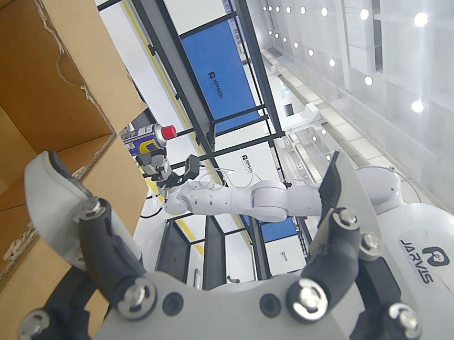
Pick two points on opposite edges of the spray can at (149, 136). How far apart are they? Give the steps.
True size ≈ 6.7 cm
Endpoints: (147, 125), (153, 150)
Apparent size = √((153 - 147)² + (150 - 125)²) = 26 px
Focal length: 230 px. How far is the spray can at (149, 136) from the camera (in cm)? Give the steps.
Distance = focal length · true size / apparent size = 230 · 6.7 / 26 = 59.3 cm
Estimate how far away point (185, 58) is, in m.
1.178
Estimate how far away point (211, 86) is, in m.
3.121
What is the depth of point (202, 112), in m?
1.187
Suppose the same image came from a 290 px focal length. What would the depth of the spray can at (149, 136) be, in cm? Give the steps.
Distance = focal length · true size / apparent size = 290 · 6.7 / 26 = 74.7 cm
